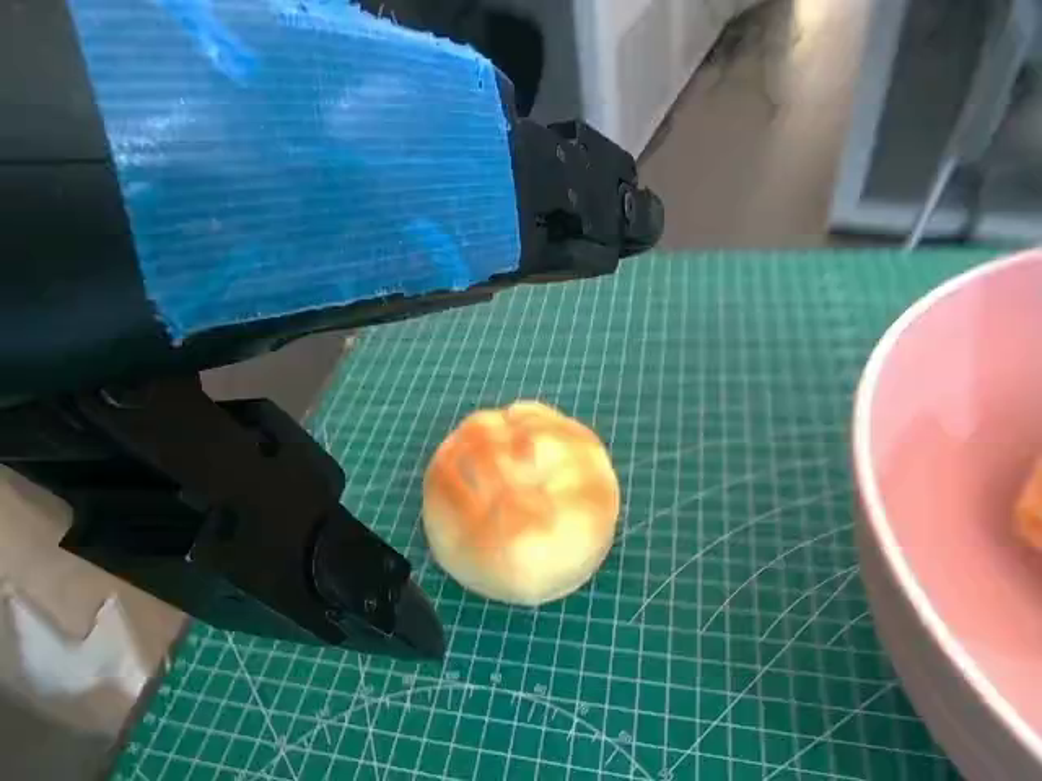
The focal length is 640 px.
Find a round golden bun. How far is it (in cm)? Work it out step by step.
Pixel: (521, 500)
Opposite edges: (520, 402), (520, 604)
Apparent size = 604 - 402 = 202 px
Real size ≈ 7.5 cm
Depth = focal length * real size / apparent size = 640 * 7.5 / 202 = 23.8 cm
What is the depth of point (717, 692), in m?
0.209
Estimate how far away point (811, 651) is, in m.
0.214
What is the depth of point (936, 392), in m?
0.195
